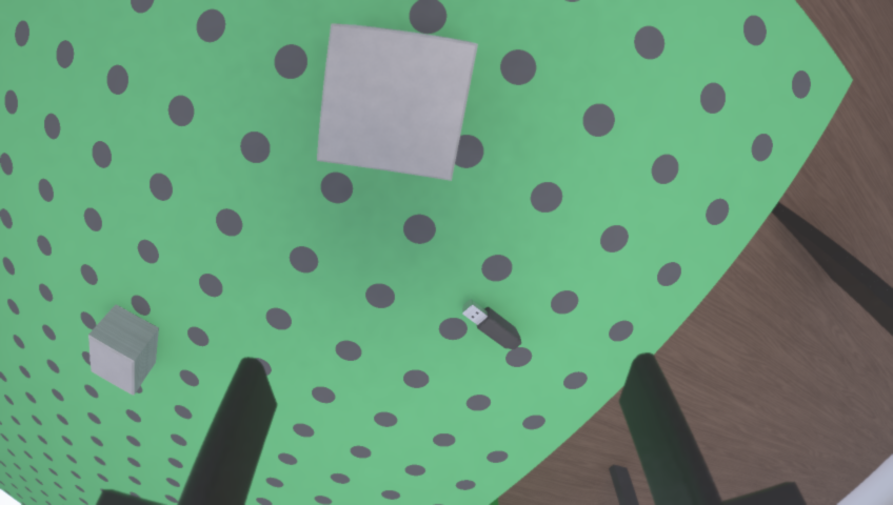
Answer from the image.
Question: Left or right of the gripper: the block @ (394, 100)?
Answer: In the photo, the block @ (394, 100) is found to the left of the gripper.

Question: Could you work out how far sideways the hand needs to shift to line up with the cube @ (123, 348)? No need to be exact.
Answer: Measured sideways from the fingers, the position of the cube @ (123, 348) is 8 inches to the left.

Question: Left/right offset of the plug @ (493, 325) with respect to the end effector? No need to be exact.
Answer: The left/right displacement of the plug @ (493, 325) relative to the tool tip is 1 inch to the right.

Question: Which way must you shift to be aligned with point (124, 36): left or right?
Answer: To line up with point (124, 36), the gripper must shift left.

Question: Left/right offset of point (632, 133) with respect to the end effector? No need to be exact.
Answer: The sideways correction needed to align the end effector with point (632, 133) is 4 inches to the right.

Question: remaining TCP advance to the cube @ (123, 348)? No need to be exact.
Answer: Looking down the gripper's axis, the fingertips are behind the cube @ (123, 348) by 4 inches.

